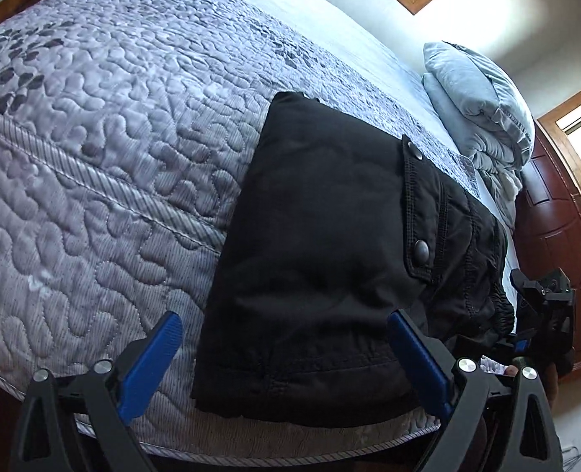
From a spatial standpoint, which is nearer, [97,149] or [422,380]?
[422,380]

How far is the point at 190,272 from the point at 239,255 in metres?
0.049

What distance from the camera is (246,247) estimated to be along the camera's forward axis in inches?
5.18

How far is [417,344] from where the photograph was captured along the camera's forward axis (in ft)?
0.268

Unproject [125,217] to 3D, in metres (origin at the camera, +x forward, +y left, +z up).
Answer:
(0.142, 0.108, 0.012)

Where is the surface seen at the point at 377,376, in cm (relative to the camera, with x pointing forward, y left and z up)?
(12.0, -4.9, -7.8)

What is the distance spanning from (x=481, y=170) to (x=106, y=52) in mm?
1391

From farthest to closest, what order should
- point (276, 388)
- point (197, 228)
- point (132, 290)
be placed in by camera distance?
1. point (197, 228)
2. point (132, 290)
3. point (276, 388)

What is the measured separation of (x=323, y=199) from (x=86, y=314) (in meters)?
0.156

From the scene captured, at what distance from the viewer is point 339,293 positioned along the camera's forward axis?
0.132 metres

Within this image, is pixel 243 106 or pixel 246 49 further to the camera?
pixel 246 49

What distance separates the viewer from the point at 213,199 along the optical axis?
182 mm

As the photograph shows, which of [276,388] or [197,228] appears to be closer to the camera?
[276,388]

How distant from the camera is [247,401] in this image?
104mm

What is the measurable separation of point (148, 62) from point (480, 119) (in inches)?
49.77

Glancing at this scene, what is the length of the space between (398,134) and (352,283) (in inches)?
19.59

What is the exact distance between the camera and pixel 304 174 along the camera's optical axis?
0.150 m

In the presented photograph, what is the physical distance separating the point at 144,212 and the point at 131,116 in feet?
0.285

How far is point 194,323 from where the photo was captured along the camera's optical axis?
0.479 feet

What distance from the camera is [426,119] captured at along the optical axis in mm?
806

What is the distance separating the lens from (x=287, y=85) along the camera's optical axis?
0.307 meters

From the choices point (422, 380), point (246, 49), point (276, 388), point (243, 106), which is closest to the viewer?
point (422, 380)

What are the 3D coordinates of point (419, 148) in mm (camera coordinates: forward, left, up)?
(577, -337, 228)
